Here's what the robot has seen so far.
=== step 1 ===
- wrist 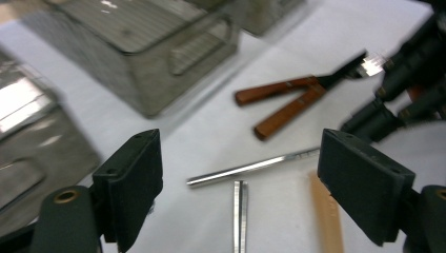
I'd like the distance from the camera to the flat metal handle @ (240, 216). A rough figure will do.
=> 17 cm
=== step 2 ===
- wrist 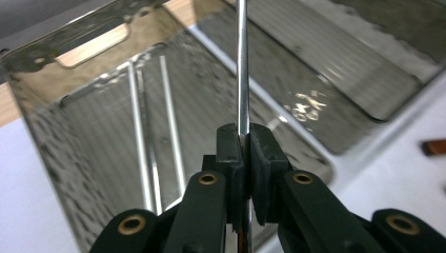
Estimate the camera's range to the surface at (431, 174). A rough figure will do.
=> 22 cm
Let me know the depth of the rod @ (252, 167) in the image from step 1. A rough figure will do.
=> 20 cm
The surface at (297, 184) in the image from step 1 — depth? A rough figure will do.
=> 19 cm
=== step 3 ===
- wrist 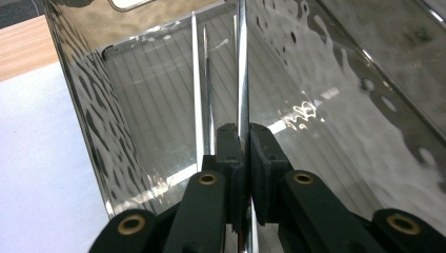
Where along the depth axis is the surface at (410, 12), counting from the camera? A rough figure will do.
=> 14 cm
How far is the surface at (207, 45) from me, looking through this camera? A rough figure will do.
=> 22 cm
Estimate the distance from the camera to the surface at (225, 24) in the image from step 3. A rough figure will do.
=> 23 cm
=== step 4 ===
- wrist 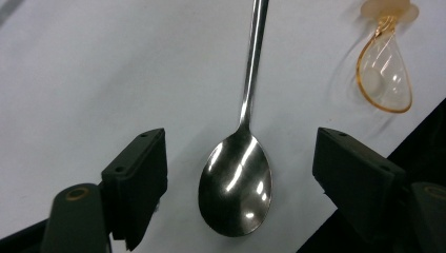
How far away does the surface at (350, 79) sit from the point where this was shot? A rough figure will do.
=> 12 cm
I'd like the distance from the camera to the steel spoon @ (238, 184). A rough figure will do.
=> 11 cm
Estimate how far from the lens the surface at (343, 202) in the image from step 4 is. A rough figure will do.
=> 8 cm
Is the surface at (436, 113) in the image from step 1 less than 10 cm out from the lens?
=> No
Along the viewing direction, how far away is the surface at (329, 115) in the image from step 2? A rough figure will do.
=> 20 cm
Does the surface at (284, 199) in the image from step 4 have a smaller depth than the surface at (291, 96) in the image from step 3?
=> Yes
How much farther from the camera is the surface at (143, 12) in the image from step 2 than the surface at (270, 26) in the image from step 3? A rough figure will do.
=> 6 cm
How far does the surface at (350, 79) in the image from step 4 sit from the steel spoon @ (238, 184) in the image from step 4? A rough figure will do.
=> 8 cm
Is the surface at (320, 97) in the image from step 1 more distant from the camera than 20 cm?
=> Yes
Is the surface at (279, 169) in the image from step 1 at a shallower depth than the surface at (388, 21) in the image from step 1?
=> Yes
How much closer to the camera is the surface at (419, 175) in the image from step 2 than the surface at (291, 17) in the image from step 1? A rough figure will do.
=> 13 cm
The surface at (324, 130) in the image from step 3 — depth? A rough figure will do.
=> 19 cm
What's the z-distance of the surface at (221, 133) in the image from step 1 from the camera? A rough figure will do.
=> 21 cm
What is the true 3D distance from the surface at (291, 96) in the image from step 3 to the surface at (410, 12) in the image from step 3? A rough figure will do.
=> 9 cm
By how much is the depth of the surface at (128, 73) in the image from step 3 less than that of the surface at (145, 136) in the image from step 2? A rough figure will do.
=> 4 cm
